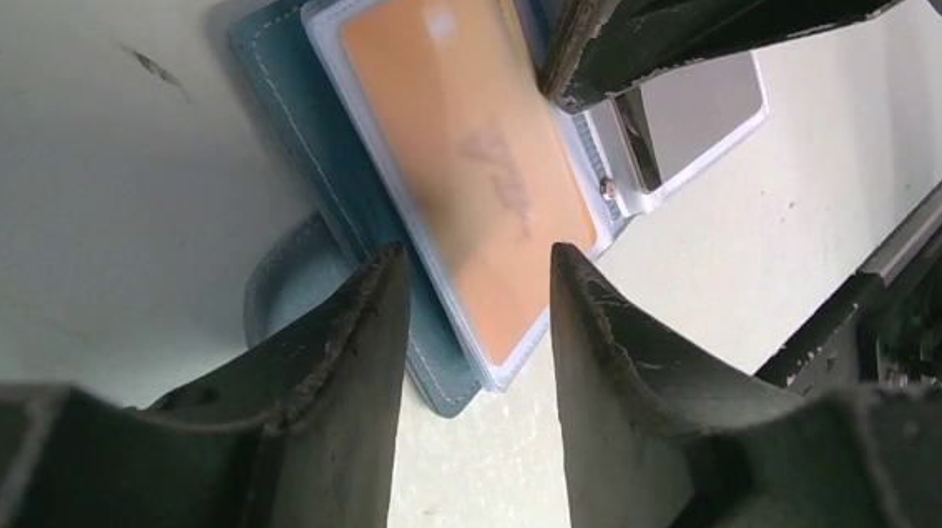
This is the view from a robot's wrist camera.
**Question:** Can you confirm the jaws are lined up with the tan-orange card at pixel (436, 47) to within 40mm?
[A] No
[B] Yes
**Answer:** B

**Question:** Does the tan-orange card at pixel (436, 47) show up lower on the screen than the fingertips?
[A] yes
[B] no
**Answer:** B

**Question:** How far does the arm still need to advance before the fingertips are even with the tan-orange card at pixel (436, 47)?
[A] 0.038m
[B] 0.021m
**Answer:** A

